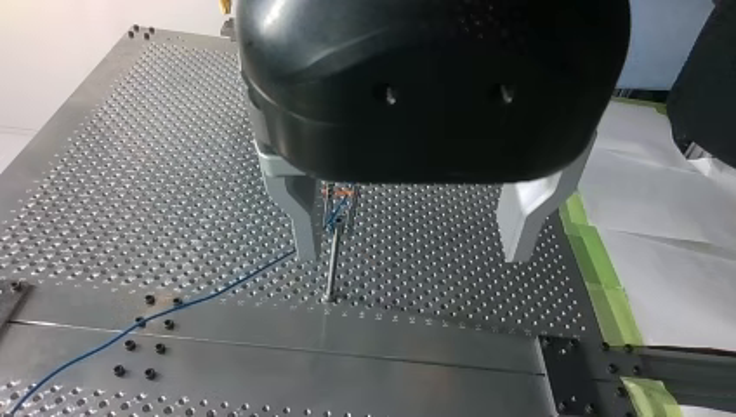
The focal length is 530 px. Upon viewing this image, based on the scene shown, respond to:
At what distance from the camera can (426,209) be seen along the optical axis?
30.28 inches

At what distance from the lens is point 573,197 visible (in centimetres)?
83.9

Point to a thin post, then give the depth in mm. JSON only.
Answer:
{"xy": [332, 264], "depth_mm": 588}

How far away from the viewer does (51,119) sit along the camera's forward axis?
806 millimetres

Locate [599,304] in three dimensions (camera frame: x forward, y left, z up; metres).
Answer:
(0.678, -0.289, -0.102)

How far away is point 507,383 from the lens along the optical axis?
1.885 ft

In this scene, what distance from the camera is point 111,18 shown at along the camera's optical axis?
152.2cm

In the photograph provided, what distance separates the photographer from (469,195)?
2.651 feet

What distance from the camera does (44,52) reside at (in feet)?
5.262

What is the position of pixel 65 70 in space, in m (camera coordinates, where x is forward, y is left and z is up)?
(1.646, 0.961, 0.481)

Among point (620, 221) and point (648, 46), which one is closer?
point (620, 221)

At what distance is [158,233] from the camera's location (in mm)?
665

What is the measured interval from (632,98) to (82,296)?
3.613ft

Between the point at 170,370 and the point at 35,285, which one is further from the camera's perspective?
the point at 35,285

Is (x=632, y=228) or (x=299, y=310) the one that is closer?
(x=299, y=310)

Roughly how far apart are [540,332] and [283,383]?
30.7 cm

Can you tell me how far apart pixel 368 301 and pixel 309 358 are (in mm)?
105

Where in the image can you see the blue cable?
(165,311)

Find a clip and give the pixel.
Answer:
(337,205)

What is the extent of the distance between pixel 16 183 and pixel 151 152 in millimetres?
175
